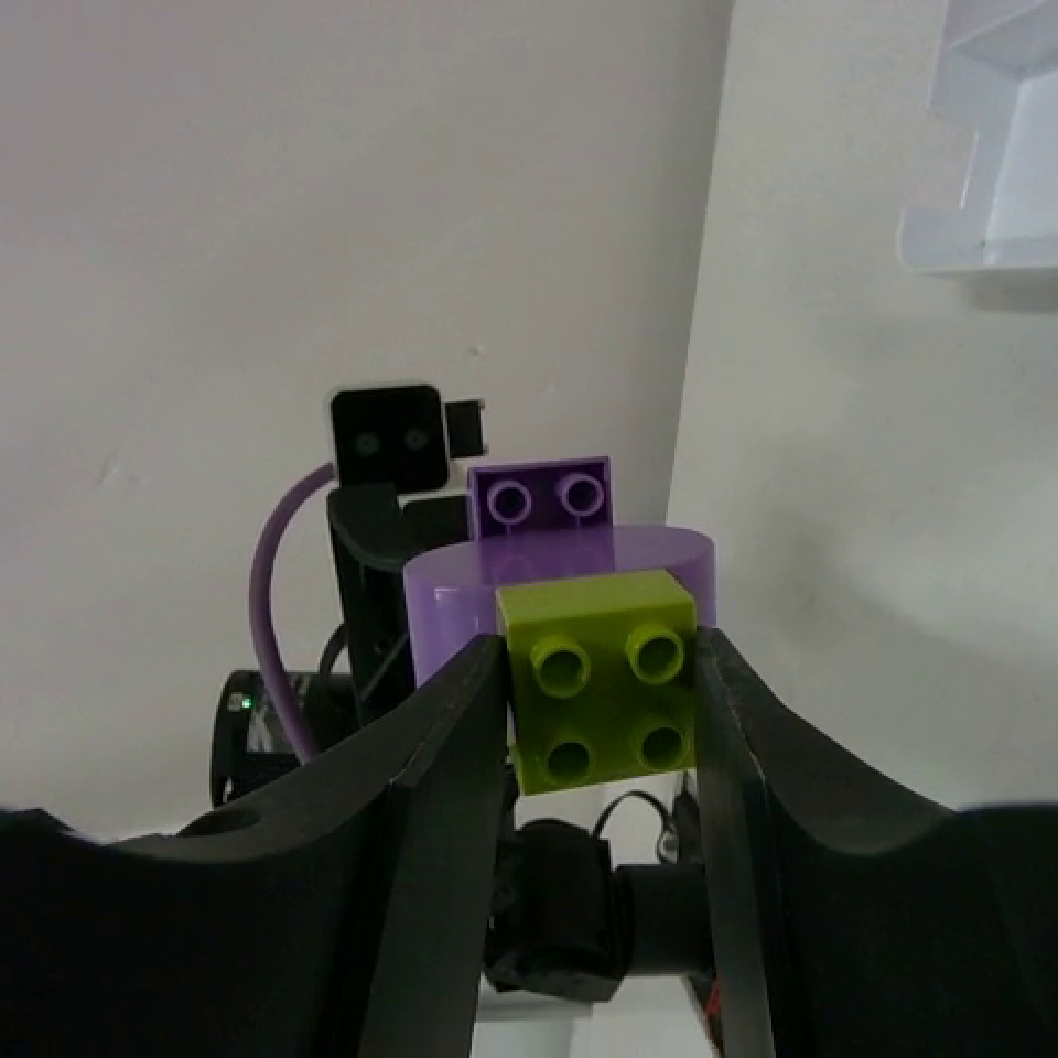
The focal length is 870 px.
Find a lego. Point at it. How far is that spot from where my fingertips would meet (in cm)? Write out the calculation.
Where the fingertips would meet: at (604, 648), depth ≈ 14.9 cm
Lego: at (598, 644), depth ≈ 13.4 cm
Forward = object depth − fingertip depth = 13.4 − 14.9 = -1.5 cm
Right of the fingertips ≈ 0.0 cm
Down from the fingertips ≈ -0.2 cm
Straight-line distance = √(forward² + right² + down²) = √((-1.5)² + 0.0² + (-0.2)²) = 1.5 cm
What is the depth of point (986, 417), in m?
0.323
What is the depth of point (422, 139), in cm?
69.3
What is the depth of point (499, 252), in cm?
72.3
